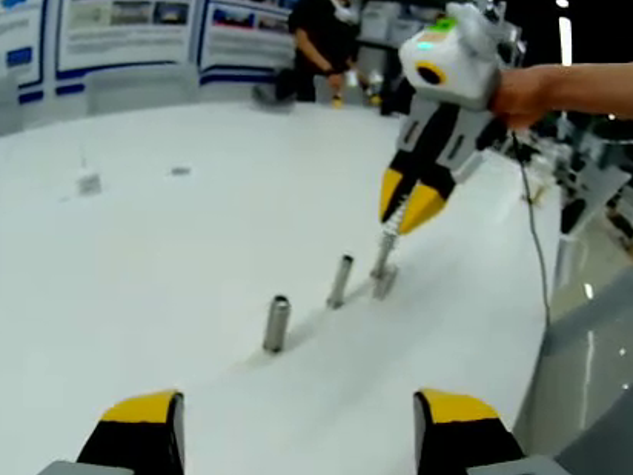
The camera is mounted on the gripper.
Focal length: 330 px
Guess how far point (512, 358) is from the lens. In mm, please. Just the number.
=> 298
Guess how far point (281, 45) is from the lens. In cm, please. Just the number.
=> 240.4
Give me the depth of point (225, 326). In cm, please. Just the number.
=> 27.3
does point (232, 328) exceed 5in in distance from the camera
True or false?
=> True.
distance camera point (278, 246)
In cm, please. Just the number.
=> 39.5
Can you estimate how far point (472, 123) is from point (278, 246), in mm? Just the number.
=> 258
